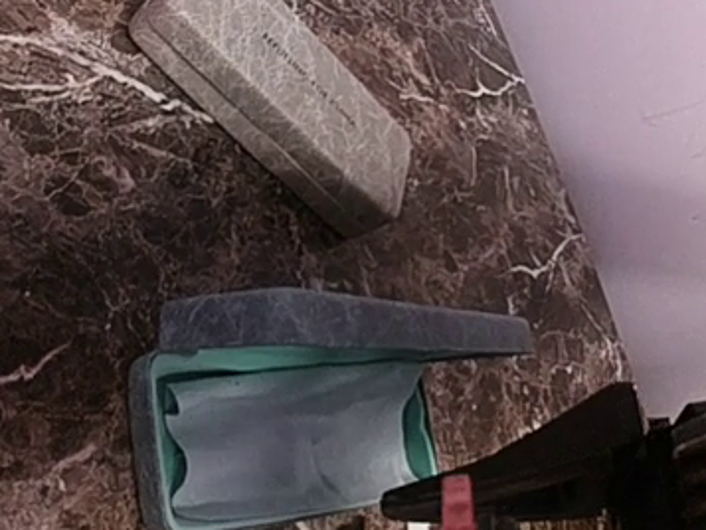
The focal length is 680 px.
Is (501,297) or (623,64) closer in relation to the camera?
(501,297)

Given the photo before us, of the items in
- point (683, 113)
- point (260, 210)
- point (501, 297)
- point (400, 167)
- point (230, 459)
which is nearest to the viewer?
point (230, 459)

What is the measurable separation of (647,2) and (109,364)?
67.4 cm

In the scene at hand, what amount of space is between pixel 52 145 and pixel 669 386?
26.44 inches

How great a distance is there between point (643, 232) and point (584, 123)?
0.460ft

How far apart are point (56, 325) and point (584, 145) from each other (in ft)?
2.095

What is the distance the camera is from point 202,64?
0.921 feet

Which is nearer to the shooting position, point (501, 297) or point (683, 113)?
point (501, 297)

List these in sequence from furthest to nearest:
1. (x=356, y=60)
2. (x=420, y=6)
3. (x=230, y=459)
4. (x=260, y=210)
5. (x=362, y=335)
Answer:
1. (x=420, y=6)
2. (x=356, y=60)
3. (x=260, y=210)
4. (x=230, y=459)
5. (x=362, y=335)

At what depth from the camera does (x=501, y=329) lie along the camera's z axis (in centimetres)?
27.9

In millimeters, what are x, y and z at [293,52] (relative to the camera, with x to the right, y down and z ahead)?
(-29, -101, 313)

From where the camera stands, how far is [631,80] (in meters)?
0.680

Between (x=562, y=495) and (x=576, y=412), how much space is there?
36 mm

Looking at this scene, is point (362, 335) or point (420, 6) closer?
point (362, 335)

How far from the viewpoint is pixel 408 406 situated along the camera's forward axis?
33.1 cm

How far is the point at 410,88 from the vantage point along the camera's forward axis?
1.553ft

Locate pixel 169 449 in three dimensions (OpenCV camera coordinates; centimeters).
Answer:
(-6.2, 6.3, 21.8)

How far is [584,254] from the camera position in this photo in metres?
0.646

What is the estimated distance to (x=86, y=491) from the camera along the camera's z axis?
0.677 ft

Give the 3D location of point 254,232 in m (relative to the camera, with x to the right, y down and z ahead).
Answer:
(-0.045, -0.015, 0.308)

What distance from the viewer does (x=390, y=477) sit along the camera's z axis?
0.309 m

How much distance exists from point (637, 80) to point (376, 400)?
542 millimetres

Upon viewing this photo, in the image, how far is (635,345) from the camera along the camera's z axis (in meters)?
0.706
